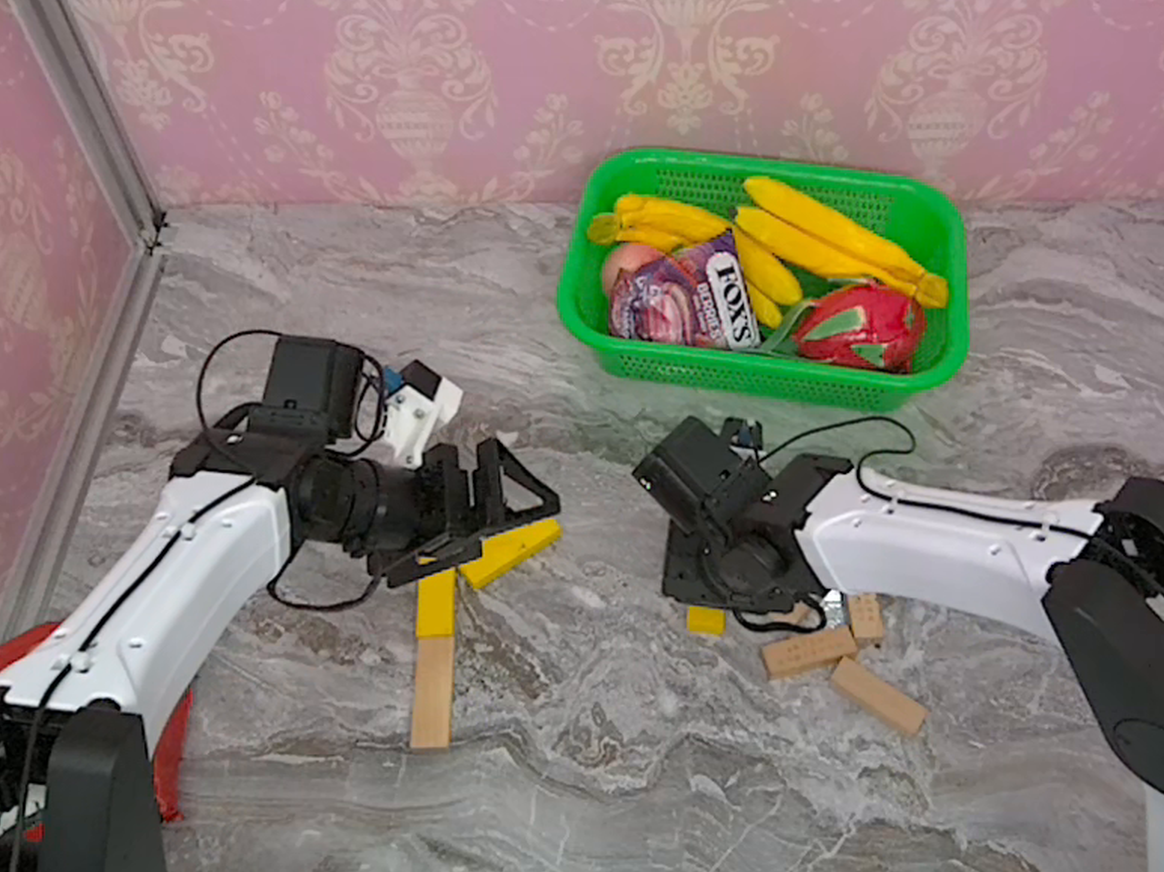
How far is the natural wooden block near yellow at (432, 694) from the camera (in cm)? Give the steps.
Endpoints: (432, 637), (432, 750)
Physical size ≈ 8.6 cm
Size in the image = 750 - 637 = 113 px
Focal length ≈ 1120 px
Depth = focal length × physical size / size in the image = 1120 × 8.6 / 113 = 85.2 cm
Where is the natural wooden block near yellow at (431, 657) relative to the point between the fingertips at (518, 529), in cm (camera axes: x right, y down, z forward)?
-7.7, 11.6, 6.8
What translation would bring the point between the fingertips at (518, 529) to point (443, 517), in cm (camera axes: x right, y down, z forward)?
-4.1, -2.6, -9.7
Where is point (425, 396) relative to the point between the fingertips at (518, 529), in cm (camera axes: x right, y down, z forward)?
-6.6, -10.1, -2.6
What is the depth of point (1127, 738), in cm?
52.2
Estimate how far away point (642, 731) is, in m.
0.879
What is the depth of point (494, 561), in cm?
96.3
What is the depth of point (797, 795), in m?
0.849
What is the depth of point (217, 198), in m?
1.258
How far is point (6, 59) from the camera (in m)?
1.009
